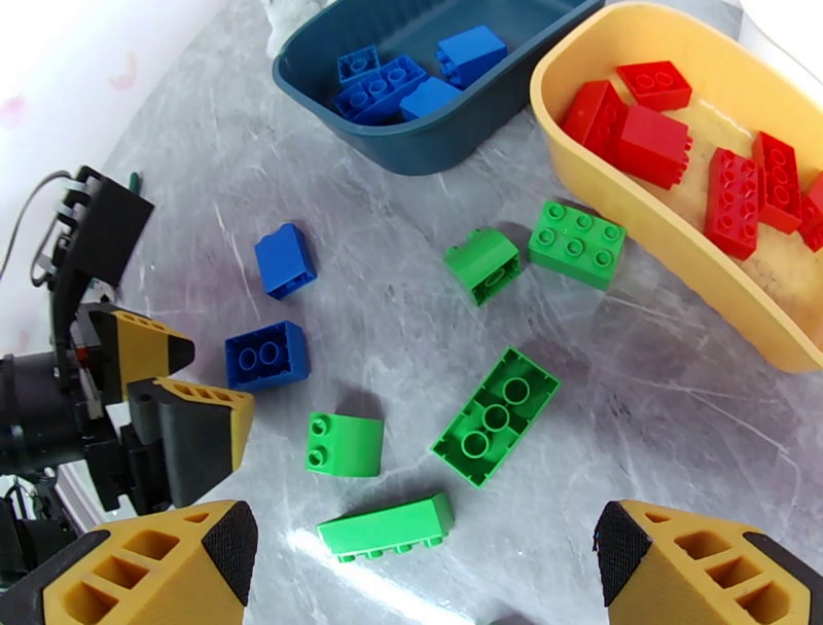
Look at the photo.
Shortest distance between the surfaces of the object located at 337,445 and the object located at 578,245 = 11.6cm
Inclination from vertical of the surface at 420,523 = 89 degrees
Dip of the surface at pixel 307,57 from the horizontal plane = 83 degrees
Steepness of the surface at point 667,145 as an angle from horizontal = 4 degrees
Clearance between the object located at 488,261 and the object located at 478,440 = 3.1cm
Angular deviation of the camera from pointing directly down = 22 degrees
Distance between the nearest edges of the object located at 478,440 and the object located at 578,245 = 4.7cm
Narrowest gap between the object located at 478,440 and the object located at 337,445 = 3.3cm
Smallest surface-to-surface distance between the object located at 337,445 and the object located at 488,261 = 8.1cm
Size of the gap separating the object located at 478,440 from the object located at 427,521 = 1.3cm
